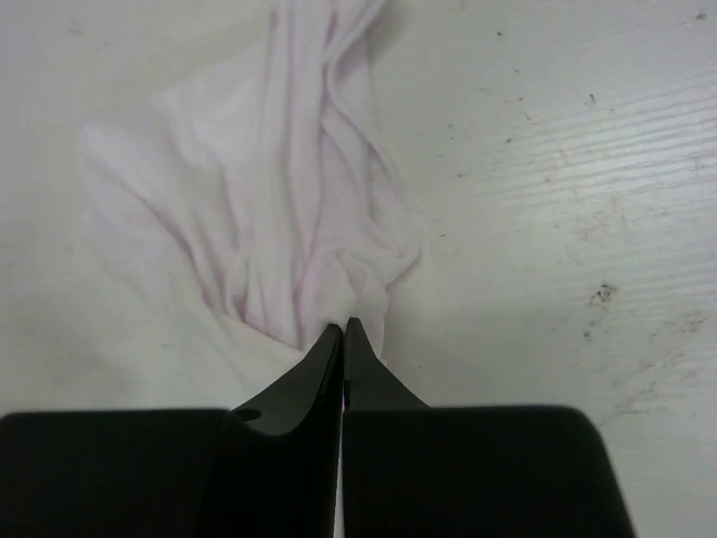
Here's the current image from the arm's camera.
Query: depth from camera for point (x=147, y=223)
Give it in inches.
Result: 9.9in.
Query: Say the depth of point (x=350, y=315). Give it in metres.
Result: 0.211m.
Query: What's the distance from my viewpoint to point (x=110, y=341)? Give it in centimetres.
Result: 29.4cm.
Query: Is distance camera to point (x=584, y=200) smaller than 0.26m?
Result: Yes.
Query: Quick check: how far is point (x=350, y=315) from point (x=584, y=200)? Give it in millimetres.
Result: 114mm.
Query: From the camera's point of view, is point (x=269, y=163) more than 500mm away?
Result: No.
